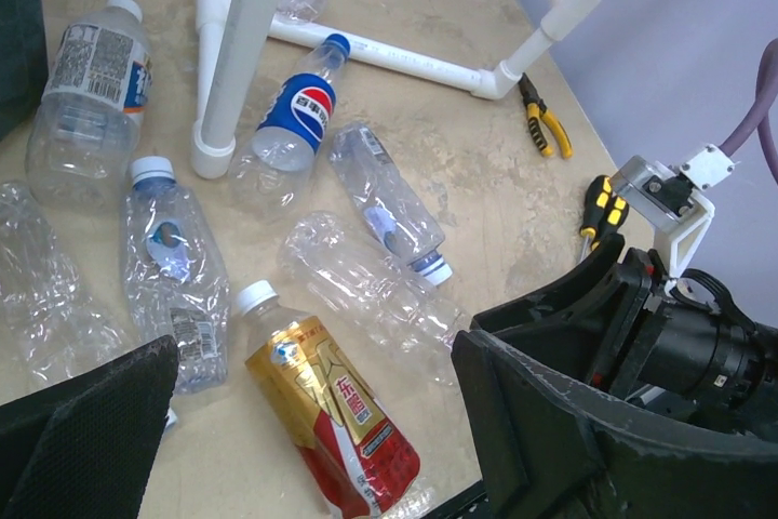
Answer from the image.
Carrying the white cap at (257, 292) to the bottle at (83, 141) means a horizontal move to the left in the frame.
The way the white cap at (257, 292) must go, vertically in the frame, to land at the bottle is up.
